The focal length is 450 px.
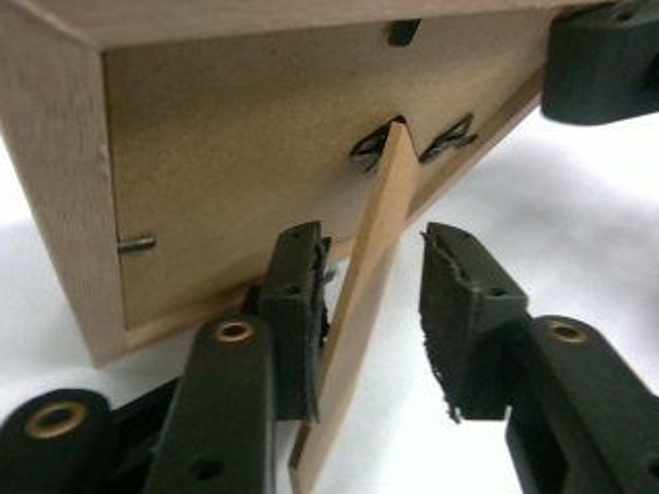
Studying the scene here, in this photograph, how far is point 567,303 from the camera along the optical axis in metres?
0.20

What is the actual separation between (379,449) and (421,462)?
1.4cm

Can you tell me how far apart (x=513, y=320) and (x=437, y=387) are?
0.10m

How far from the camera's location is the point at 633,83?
9.4 cm

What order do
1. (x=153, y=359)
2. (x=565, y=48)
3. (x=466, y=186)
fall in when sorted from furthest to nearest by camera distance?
1. (x=466, y=186)
2. (x=153, y=359)
3. (x=565, y=48)

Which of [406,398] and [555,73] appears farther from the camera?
[406,398]

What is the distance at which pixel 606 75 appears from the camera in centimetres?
9.1

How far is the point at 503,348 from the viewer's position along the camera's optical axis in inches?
2.78

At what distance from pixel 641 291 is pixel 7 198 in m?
0.27

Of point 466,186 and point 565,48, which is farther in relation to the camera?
point 466,186

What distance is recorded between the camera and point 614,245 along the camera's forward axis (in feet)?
0.75

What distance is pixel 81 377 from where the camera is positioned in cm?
12.5

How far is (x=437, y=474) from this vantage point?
0.14 metres

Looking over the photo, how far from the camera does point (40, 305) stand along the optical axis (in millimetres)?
131

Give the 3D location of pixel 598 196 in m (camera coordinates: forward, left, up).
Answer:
(0.248, -0.150, 0.028)

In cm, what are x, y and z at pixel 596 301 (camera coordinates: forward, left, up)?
(20.2, -12.2, -2.5)

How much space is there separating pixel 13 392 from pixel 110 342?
27mm

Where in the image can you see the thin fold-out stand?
[369,287]
